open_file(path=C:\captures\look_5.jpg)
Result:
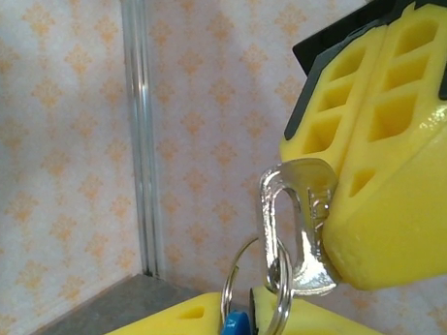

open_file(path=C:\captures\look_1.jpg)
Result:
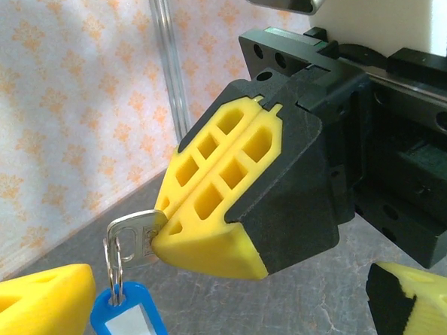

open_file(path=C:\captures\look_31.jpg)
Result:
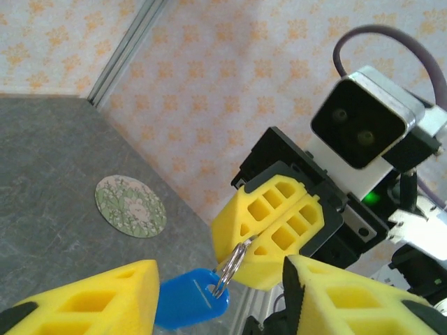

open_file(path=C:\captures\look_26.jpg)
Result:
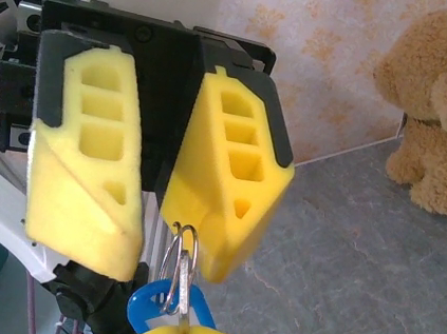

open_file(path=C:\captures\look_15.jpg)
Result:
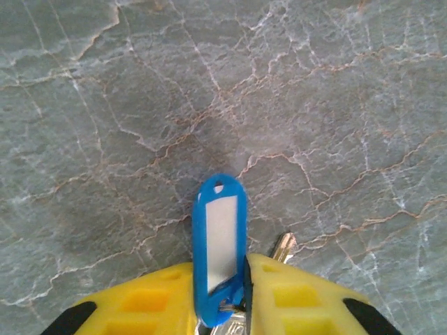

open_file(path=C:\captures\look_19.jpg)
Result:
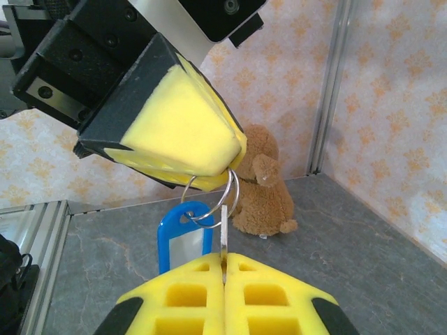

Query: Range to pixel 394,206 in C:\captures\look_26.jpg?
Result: 56.3 centimetres
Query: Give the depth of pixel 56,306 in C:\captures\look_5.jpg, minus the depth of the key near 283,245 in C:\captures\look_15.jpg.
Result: 62.8 centimetres
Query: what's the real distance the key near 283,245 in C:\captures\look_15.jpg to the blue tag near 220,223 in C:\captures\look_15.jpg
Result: 2.8 centimetres
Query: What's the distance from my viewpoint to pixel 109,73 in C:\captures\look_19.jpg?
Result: 13.2 centimetres
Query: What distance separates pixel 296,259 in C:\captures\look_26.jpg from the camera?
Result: 54.5 centimetres
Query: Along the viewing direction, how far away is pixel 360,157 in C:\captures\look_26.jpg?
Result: 66.4 centimetres
